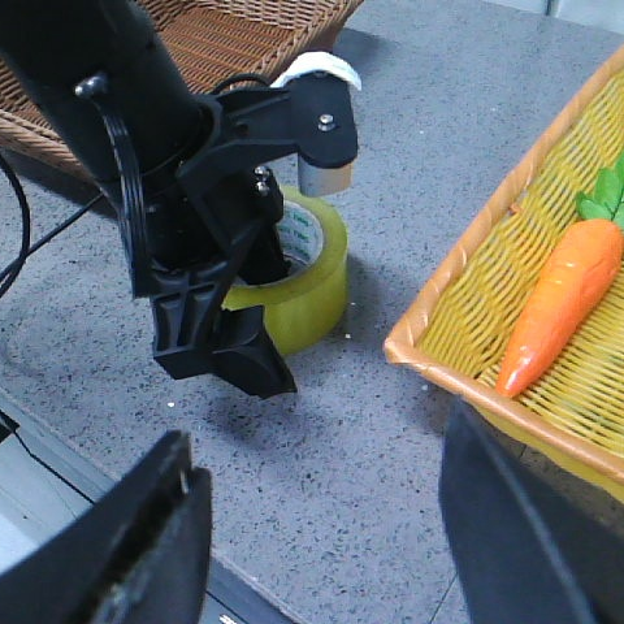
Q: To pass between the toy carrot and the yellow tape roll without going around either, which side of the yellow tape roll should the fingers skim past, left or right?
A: right
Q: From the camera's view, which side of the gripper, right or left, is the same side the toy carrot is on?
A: right
